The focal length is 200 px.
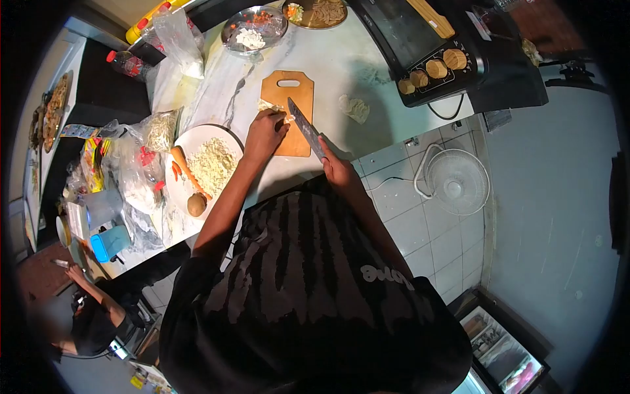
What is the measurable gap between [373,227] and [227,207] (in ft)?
1.016

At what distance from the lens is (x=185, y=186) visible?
47.6 centimetres

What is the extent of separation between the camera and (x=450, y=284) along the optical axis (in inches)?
72.41

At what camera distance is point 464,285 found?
1.871m

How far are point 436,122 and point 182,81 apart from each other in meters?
0.785

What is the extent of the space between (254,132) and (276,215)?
0.601ft

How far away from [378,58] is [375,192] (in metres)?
1.115

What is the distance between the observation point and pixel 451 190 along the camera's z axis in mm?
1151

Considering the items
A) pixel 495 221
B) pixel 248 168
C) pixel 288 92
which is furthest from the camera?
pixel 495 221

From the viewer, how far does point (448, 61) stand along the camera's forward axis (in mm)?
239

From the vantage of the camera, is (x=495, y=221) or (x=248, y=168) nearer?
(x=248, y=168)

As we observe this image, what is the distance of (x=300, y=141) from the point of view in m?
0.489

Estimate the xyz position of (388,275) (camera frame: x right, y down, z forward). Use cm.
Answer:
(9.5, 9.8, 24.8)

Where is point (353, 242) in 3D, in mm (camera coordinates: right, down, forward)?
(57, 63, 313)

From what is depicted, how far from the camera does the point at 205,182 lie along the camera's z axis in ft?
1.535

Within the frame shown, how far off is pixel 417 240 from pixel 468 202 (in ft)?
2.199

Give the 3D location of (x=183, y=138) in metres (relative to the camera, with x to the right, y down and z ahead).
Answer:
(-0.379, -0.180, 0.454)

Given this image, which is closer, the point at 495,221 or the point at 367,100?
the point at 367,100

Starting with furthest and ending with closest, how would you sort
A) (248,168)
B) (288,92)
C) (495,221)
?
1. (495,221)
2. (288,92)
3. (248,168)

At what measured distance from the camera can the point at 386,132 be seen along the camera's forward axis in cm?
51.1

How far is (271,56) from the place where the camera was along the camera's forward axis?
0.439 m

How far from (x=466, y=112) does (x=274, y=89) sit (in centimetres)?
64.6
